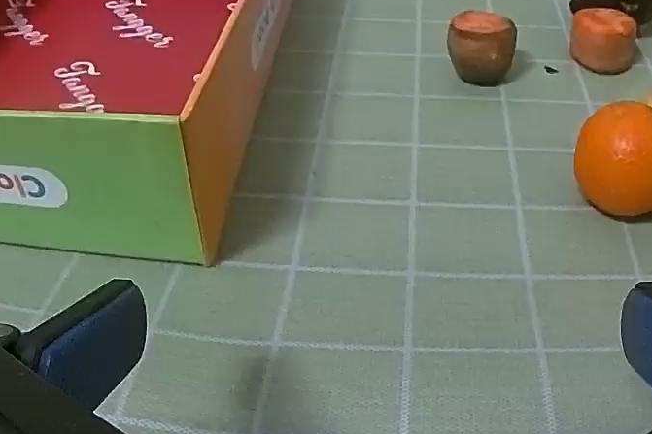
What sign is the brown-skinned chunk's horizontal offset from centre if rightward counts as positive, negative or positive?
positive
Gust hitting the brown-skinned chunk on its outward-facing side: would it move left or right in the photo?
left
